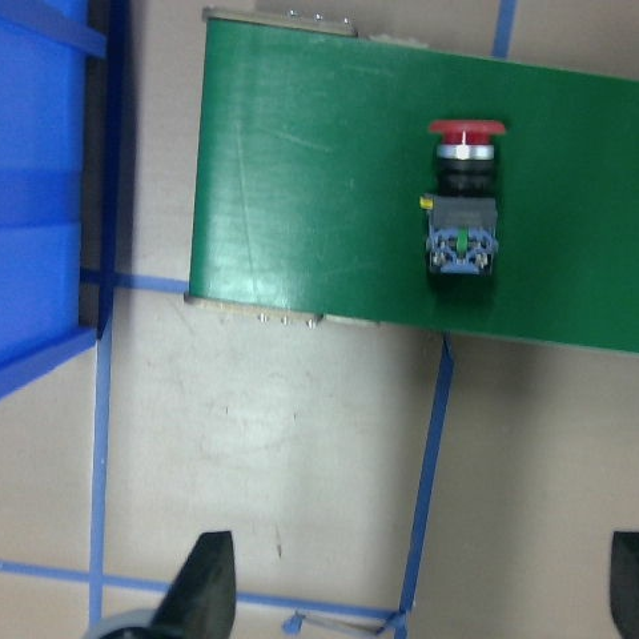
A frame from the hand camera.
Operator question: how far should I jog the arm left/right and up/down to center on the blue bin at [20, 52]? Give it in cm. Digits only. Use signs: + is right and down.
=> (-19.8, -17.7)
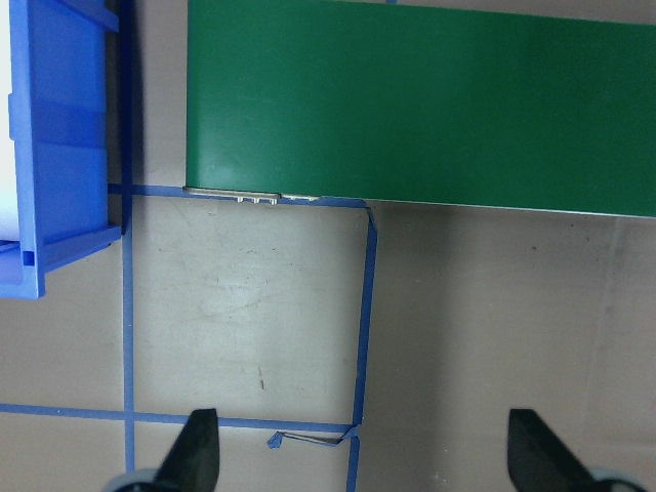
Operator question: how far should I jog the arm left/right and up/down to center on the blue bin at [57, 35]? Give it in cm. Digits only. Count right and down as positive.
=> (-21.7, -19.3)
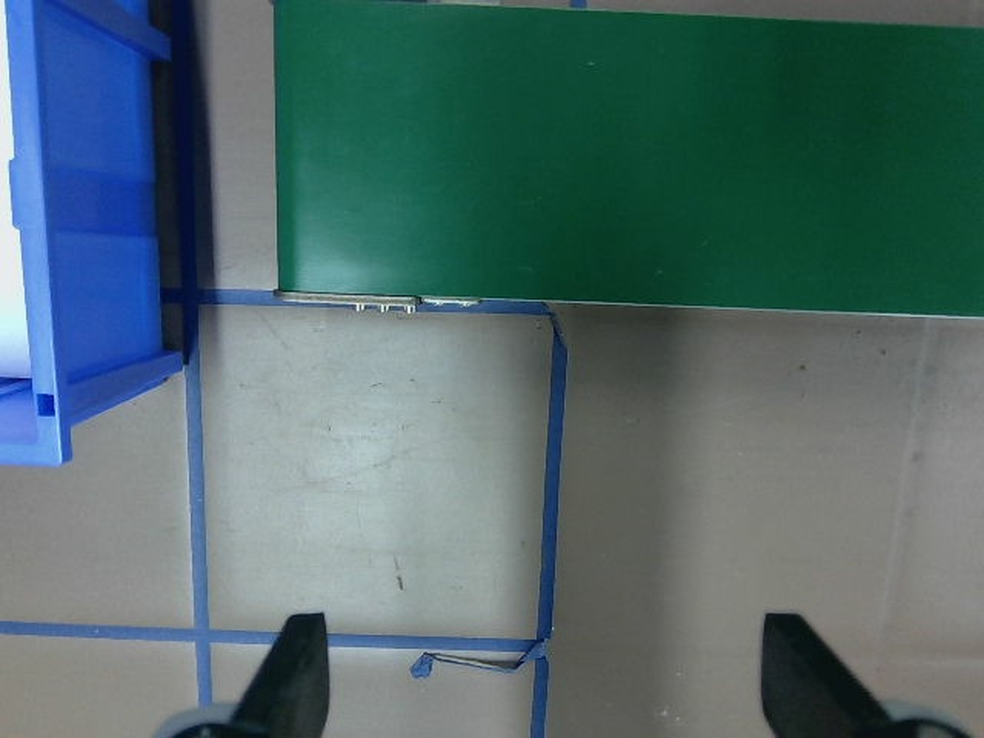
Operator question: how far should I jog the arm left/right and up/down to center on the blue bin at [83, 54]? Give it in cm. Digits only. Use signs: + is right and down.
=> (-22.0, -19.3)
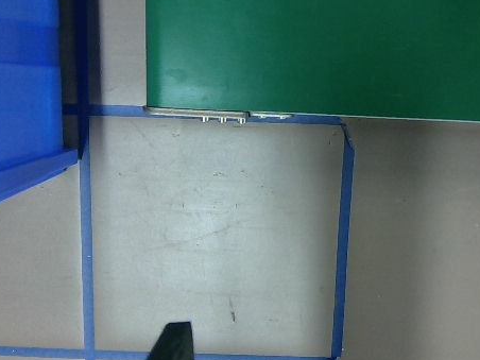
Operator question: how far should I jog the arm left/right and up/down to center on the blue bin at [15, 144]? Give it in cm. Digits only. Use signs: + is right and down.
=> (-23.0, -4.2)
